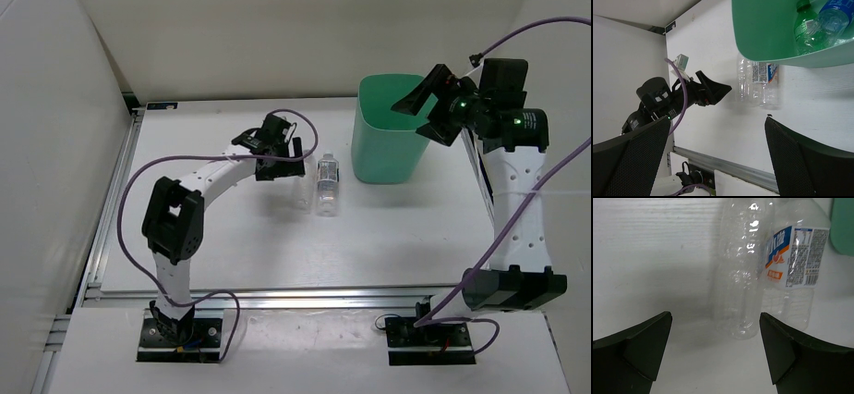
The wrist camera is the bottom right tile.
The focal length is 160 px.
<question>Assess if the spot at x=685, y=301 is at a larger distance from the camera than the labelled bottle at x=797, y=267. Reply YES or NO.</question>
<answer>YES.</answer>
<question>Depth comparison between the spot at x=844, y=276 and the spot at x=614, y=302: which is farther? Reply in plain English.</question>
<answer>In this photo, of the spot at x=844, y=276 and the spot at x=614, y=302, the more distant one is the spot at x=844, y=276.</answer>
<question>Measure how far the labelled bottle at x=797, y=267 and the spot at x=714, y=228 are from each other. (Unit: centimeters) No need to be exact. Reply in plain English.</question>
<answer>In the real scene, the labelled bottle at x=797, y=267 and the spot at x=714, y=228 are separated by 11cm, point to point.</answer>
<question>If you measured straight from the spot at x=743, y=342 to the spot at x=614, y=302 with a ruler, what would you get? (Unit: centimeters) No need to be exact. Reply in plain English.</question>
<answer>The real-world distance between the spot at x=743, y=342 and the spot at x=614, y=302 is approximately 20cm.</answer>
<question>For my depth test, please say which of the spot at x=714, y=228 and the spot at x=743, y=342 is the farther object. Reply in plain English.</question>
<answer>Of the two, the spot at x=714, y=228 and the spot at x=743, y=342, the farther is the spot at x=743, y=342.</answer>
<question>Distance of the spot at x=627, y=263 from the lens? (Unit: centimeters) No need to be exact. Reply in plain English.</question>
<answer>The camera is separated from the spot at x=627, y=263 by 19cm.</answer>
